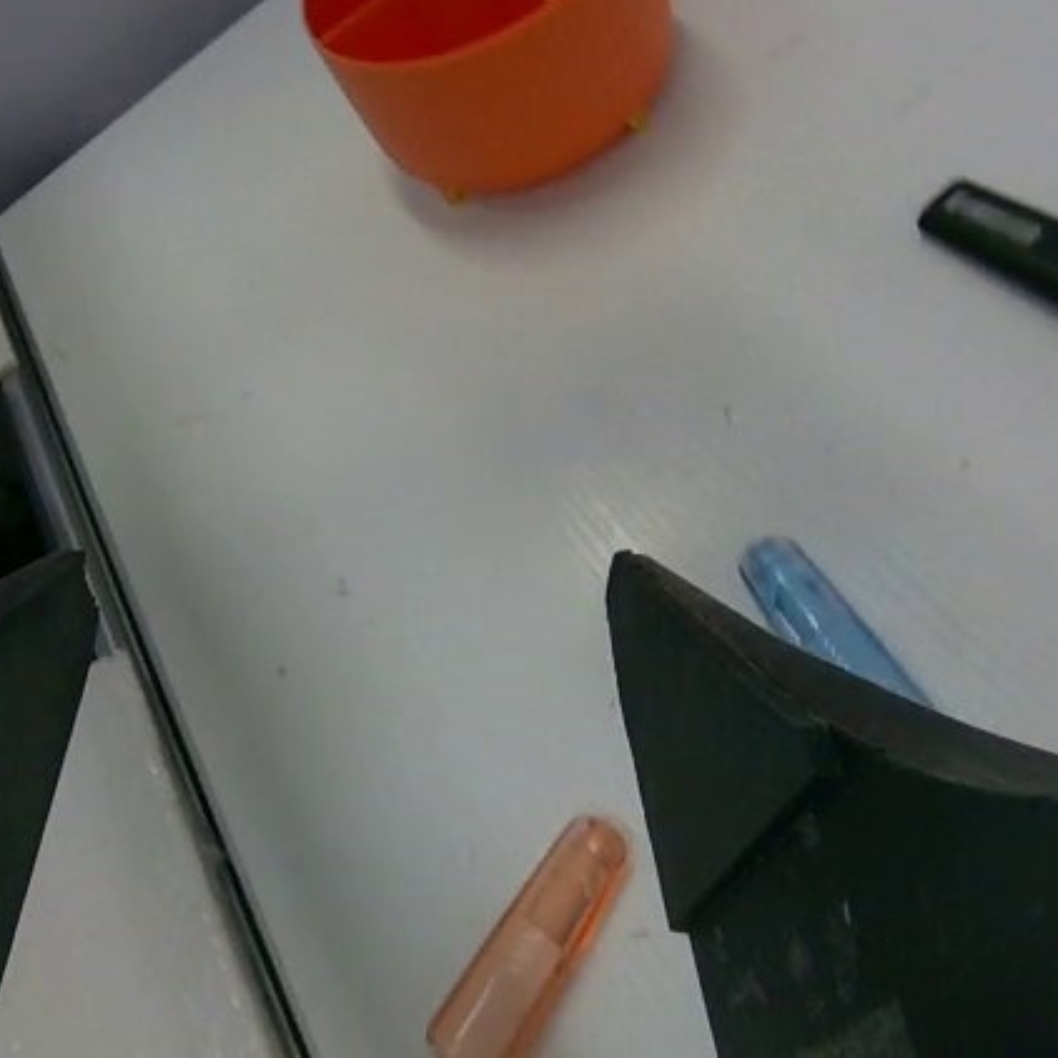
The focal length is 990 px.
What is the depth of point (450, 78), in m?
0.378
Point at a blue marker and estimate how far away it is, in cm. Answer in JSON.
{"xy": [806, 612], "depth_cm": 30.0}
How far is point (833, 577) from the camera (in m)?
0.313
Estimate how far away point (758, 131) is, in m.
0.410
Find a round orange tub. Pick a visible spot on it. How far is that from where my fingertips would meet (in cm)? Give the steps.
Where the fingertips would meet: at (346, 575), depth ≈ 14.9 cm
Round orange tub: at (495, 41), depth ≈ 36.2 cm
Forward = object depth - fingertip depth = 36.2 - 14.9 = 21.3 cm
Right of the fingertips ≈ 4.6 cm
Down from the fingertips ≈ -17.0 cm
Distance = √(forward² + right² + down²) = √(21.3² + 4.6² + (-17.0)²) = 27.6 cm
